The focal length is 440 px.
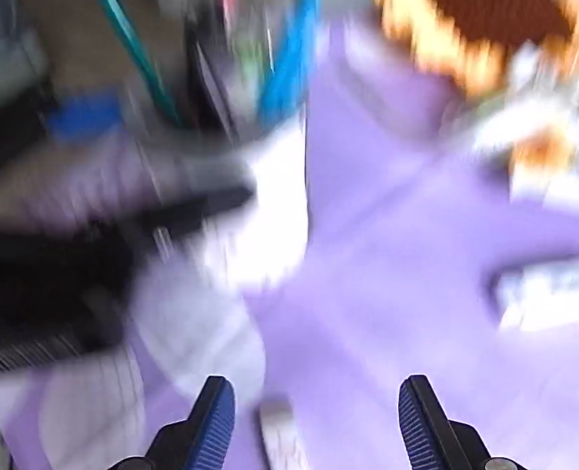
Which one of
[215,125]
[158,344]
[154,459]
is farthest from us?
[158,344]

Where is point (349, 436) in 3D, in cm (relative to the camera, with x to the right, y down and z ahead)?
(2.5, 8.6, 17.2)

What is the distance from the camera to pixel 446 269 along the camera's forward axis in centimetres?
21.5

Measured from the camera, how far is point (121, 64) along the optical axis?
129.4 centimetres

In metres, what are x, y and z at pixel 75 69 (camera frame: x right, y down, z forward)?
(-0.754, -0.592, 1.322)

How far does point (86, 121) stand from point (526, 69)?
262 millimetres

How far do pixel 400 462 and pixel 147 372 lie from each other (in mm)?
124

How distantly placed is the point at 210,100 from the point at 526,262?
0.184 m

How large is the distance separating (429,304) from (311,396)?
0.242 feet

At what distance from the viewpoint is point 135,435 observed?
0.580 feet

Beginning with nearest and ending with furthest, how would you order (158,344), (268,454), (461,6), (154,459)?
(154,459) < (268,454) < (158,344) < (461,6)

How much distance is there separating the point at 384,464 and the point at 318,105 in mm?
230

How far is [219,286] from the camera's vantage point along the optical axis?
217 mm

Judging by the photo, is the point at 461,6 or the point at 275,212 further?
the point at 461,6

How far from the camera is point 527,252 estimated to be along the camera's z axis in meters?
0.218

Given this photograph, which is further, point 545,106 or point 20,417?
point 545,106

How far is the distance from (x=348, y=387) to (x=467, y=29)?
0.262 metres

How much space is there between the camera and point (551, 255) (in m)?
0.215

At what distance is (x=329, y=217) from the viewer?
0.780 feet

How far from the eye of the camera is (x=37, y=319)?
95mm

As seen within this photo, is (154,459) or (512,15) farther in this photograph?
(512,15)

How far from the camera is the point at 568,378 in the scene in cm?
17.5

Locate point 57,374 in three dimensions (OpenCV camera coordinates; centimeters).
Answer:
(-12.0, 6.8, 19.2)
